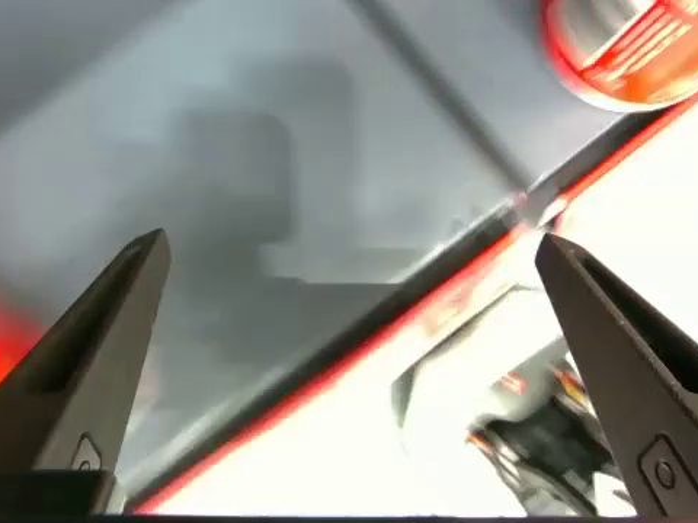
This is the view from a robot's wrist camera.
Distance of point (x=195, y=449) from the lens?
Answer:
around 0.17 m
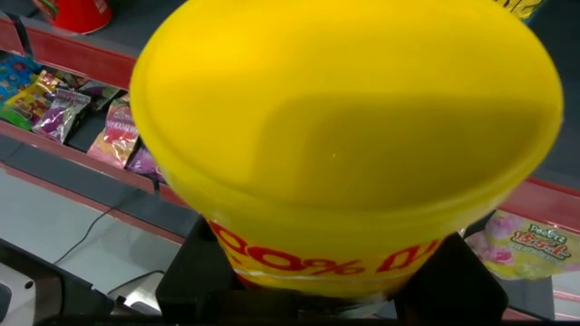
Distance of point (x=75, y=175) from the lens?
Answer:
around 1.15 m
